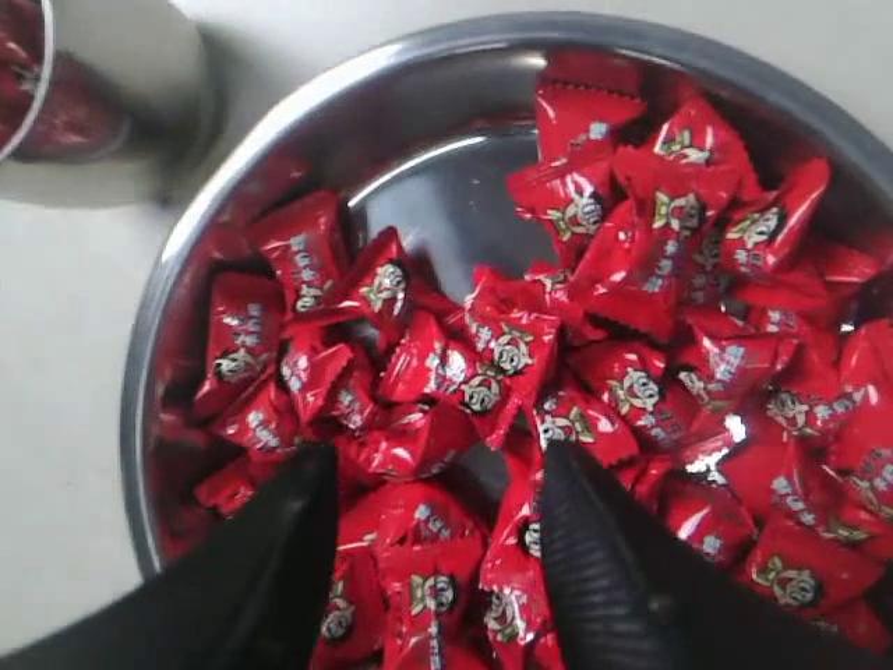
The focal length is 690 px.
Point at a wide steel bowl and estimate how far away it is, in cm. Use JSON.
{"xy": [416, 126], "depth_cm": 20.2}
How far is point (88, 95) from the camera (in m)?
0.172
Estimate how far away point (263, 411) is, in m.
0.217
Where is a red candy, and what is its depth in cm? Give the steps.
Location: (246, 300)
Edges: (231, 402), (251, 275)
Apparent span = √((251 − 231)² + (402 − 275)²) = 129 px
True span ≈ 4.1 cm
Distance from the camera = focal length × true span ÷ apparent span = 690 × 4.1 ÷ 129 = 21.9 cm
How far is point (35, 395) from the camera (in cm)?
26.6
